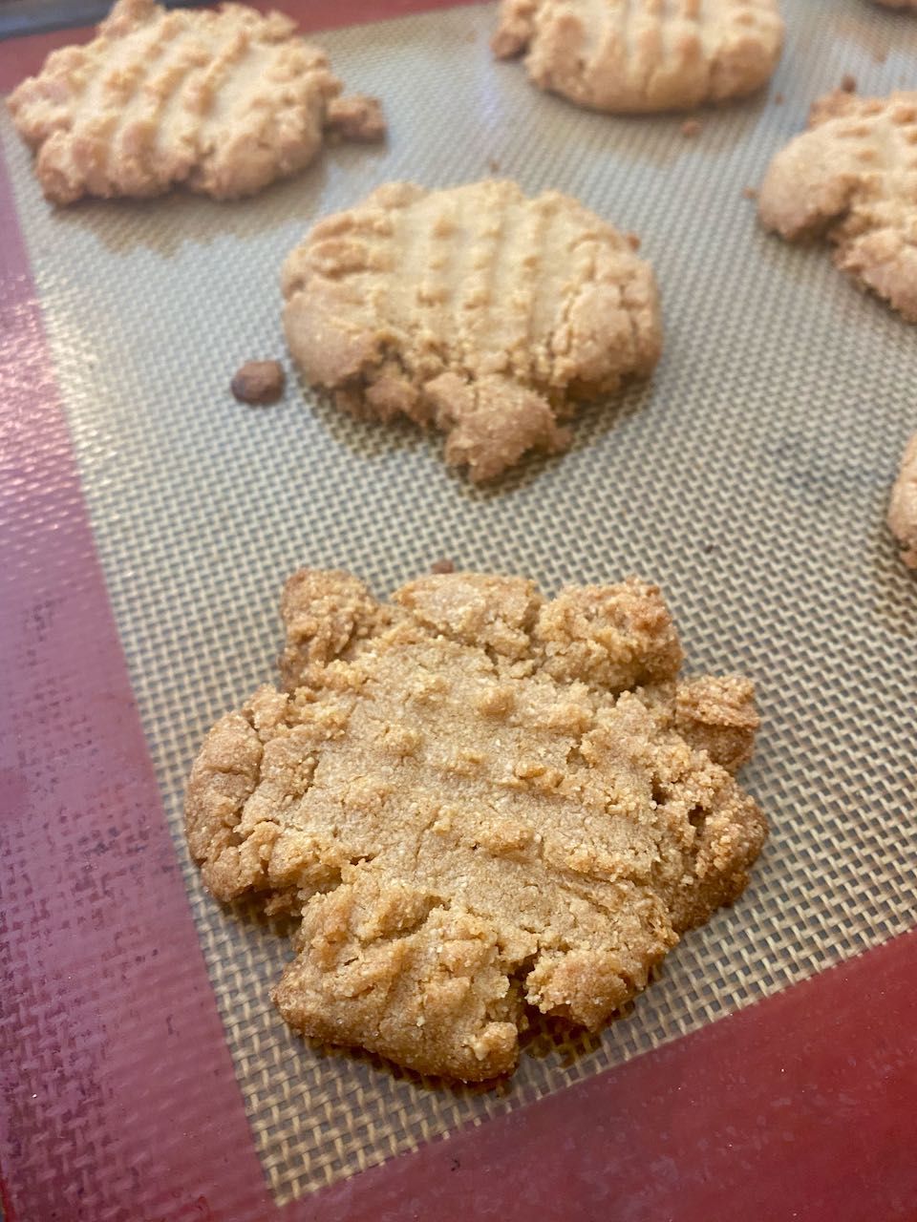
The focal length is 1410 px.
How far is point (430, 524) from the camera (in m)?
0.210
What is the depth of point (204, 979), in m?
0.175
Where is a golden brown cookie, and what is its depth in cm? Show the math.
Position in the image: (475, 811)
Opposite edges: (201, 864), (749, 751)
Span in the image = √((749 - 201)² + (864 - 751)²) = 560 px
Real span ≈ 7.0 cm
Depth = focal length × real span / span in the image = 1410 × 7.0 / 560 = 17.6 cm
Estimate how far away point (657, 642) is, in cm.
18.8
